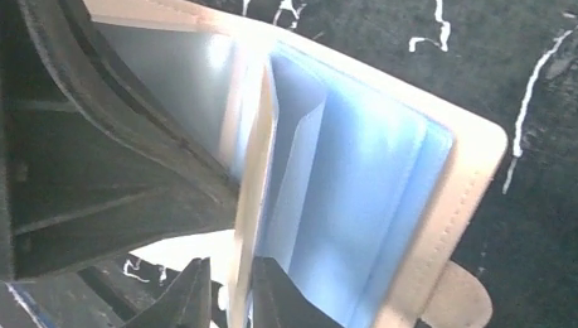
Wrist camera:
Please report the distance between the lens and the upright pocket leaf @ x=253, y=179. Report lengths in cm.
17.5

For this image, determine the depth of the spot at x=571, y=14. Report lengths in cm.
12.5

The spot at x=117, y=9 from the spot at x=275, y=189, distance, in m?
0.079

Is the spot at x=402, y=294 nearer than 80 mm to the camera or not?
nope

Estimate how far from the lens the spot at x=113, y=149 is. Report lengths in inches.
5.9

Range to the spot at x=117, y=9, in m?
0.179

